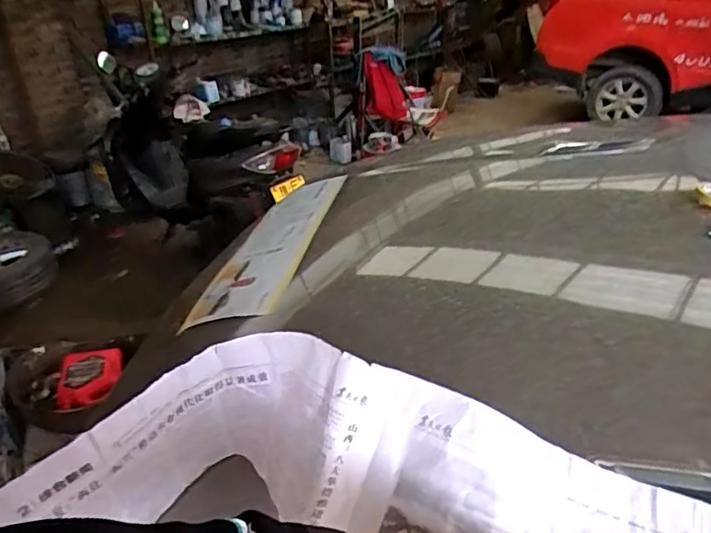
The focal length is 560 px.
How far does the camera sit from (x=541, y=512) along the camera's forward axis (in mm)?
445

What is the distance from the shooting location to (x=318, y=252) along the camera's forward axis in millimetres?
1637

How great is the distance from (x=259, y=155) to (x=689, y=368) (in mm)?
1965

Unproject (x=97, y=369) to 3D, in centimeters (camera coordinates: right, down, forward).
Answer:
(-94.0, 37.7, 201.5)

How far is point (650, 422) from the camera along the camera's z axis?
555 millimetres

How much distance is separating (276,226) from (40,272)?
6.279 ft

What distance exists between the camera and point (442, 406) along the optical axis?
0.471 meters

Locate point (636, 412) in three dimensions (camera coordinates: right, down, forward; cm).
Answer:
(27.7, 14.4, 56.7)

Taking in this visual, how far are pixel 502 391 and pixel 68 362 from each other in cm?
189.6

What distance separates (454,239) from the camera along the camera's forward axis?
2.171 metres

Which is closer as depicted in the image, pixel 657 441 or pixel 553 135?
pixel 657 441

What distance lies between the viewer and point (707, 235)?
82.0cm

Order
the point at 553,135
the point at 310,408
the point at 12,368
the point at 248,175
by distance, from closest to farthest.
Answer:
the point at 310,408, the point at 553,135, the point at 12,368, the point at 248,175

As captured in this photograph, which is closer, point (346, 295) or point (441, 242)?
point (346, 295)

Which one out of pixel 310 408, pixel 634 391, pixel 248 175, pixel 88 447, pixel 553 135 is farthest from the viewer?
pixel 248 175

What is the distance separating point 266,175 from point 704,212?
1.868 m

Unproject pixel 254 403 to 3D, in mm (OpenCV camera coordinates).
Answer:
(-98, 133, 541)

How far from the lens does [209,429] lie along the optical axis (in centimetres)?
55.0

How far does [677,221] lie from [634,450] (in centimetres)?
47.0

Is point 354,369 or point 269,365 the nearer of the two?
point 354,369

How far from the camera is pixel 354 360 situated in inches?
18.27

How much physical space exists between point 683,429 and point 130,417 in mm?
499

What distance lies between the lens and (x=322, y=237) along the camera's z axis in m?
1.597
